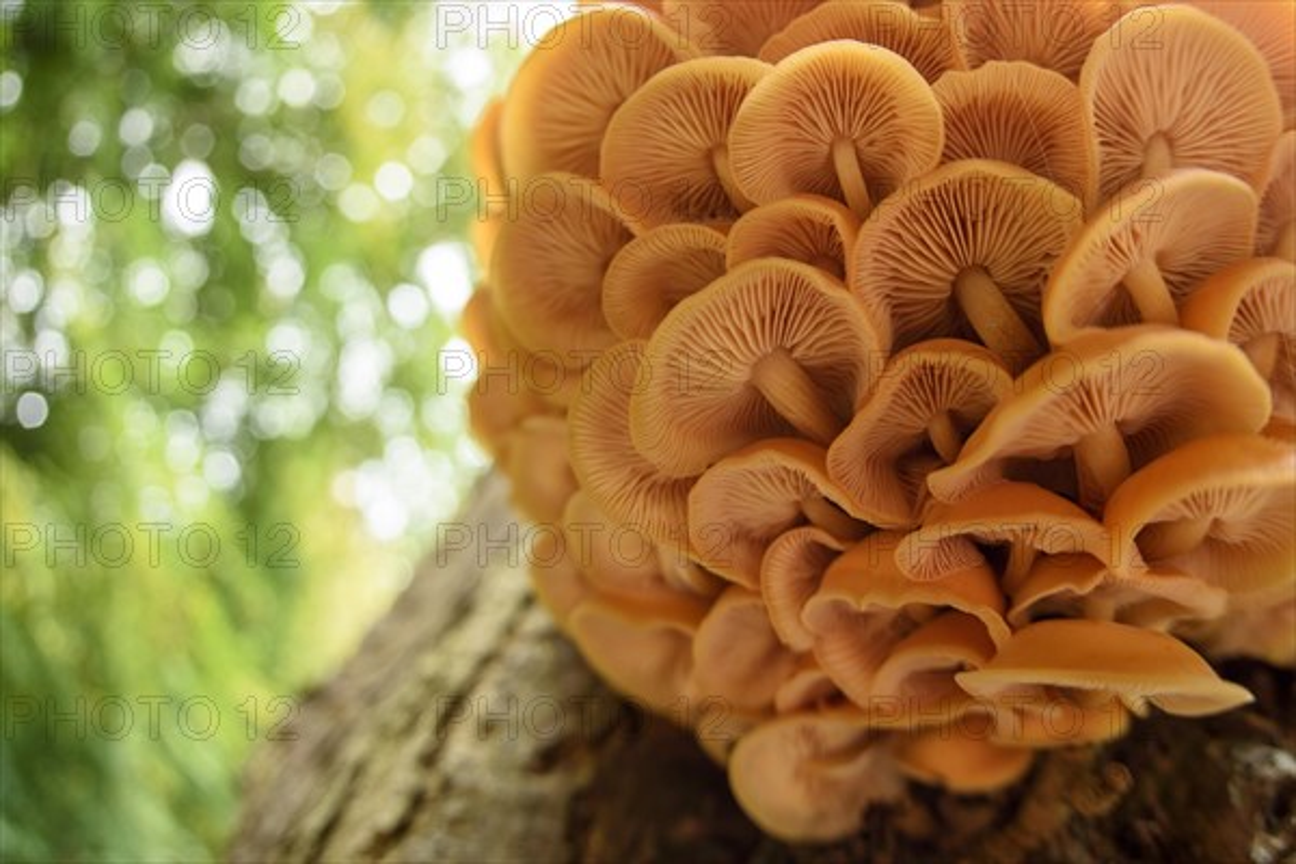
Prompt: Give me the difference in range between the surface at (543, 260) and the fan-shaped mushroom cap at (1113, 407), the first being farther. [cm] Leave out the unit.
Response: 3.9

Prompt: Give me the difference in range between the surface at (662, 601) and the mushroom stem at (994, 316), the first being farther. [cm] Leave out the unit.
Response: 4.1

Prompt: Give me the difference in range between the surface at (1266, 670) and the surface at (1061, 383), the first being farther. [cm] Leave out the unit.
Response: 6.3

Prompt: Distance between the mushroom stem at (994, 316) and the fan-shaped mushroom cap at (1113, 407) please
[cm] Leave out the unit.
Response: 2.2

Prompt: How long would a straight line from the surface at (1266, 670) to the surface at (662, 601) be (cm)? Leave out the unit.
Response: 10.6

